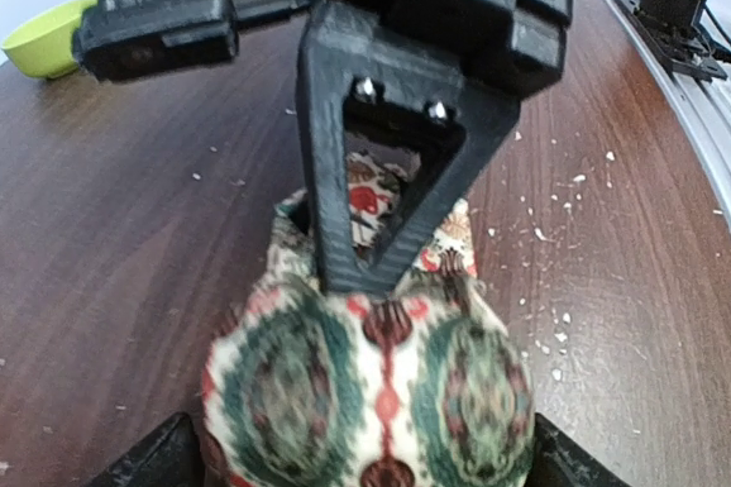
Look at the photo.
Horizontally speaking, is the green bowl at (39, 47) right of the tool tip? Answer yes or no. no
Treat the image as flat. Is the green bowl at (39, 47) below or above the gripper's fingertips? above
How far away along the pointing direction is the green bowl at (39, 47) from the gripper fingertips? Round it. 24 cm
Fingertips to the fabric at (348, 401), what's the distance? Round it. 3 cm
